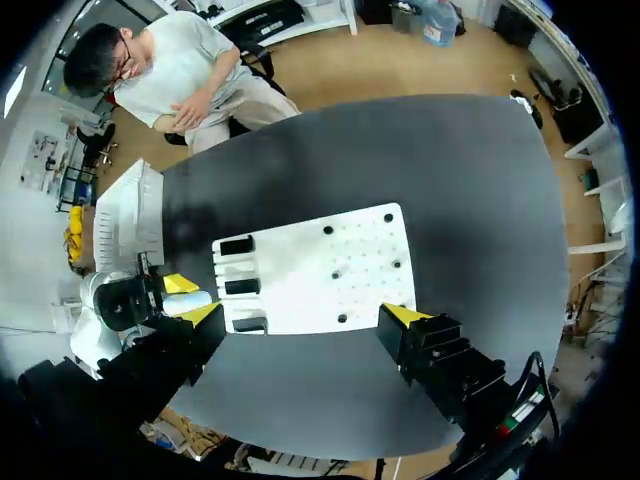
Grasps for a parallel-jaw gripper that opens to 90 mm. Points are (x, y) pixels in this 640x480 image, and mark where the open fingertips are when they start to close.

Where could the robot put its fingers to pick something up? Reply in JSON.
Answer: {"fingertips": [[243, 272], [248, 299]]}

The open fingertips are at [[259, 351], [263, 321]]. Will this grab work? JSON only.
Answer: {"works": false, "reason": "finger_hits_object"}

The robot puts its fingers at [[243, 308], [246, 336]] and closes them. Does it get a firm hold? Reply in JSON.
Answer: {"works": true}

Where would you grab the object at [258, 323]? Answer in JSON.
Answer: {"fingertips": [[252, 309], [252, 336]]}

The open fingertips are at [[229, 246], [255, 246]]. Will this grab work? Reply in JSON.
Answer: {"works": false, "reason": "too_narrow"}

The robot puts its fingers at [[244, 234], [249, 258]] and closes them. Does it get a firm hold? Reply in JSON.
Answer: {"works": true}

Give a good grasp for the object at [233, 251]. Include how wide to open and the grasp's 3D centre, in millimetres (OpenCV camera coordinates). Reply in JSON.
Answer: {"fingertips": [[241, 233], [244, 260]], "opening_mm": 42, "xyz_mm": [-99, 21, 310]}

